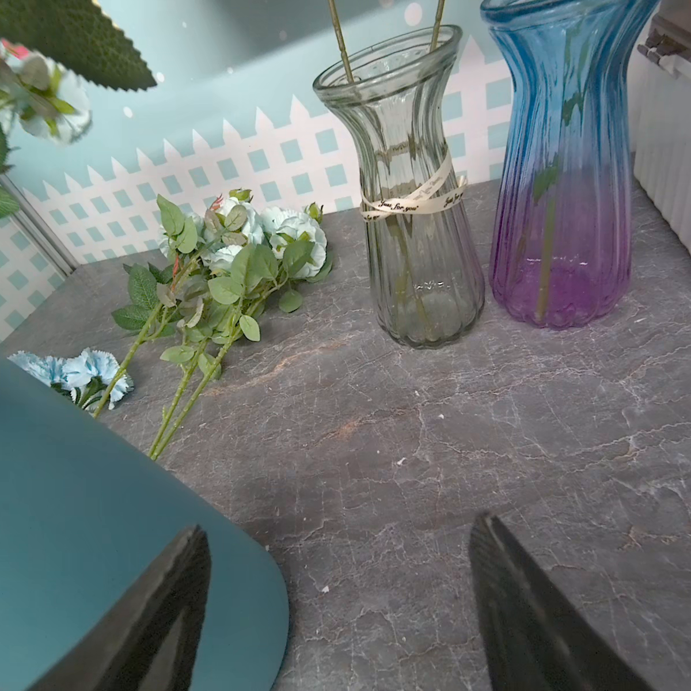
### Would the hand remain short of the blue-purple vase at (561, 180) following a 150mm forward move along its axis?
Options: No | Yes
Yes

### Using the camera on the wrist, should the hand be nudged up or down to point right at the blue-purple vase at (561, 180)?
Options: down | up
up

### Quick one: lateral offset from the jaws to the blue-purple vase at (561, 180)?
Options: right: 156mm | left: 156mm
right: 156mm

